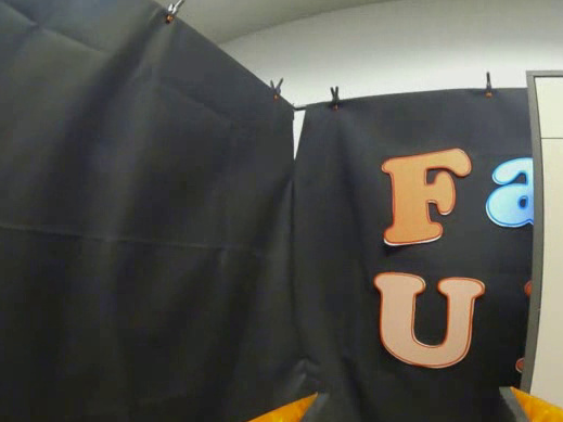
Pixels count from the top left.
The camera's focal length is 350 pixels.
**Estimate the distance from the camera to the spot at column 302, row 357. Roughly is fine.**
1.1 m

**Estimate the distance from the camera to the spot at column 506, row 29. Roughly is fine.**
1.6 m

**Estimate the distance from the camera to the spot at column 285, row 45. Roughly is fine.**
2.6 m

**Estimate the distance from the camera to the spot at column 510, row 154. Roughly is fine.**
0.9 m

**Estimate the distance from the camera to the spot at column 368, row 398. Roughly is fine.**
1.0 m

**Estimate the distance from the camera to the spot at column 322, row 20. Roughly is fine.**
2.5 m

